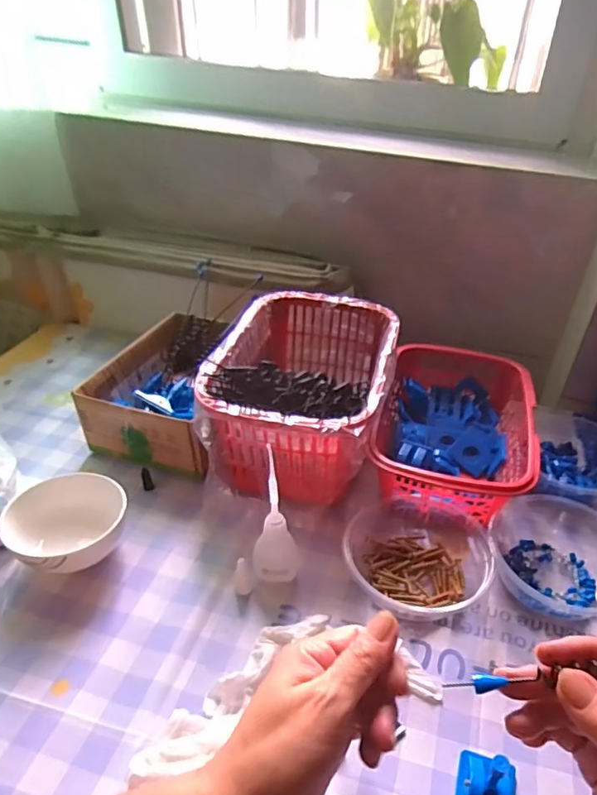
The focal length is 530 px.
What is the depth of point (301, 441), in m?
0.48
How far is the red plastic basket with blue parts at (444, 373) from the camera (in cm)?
52.7
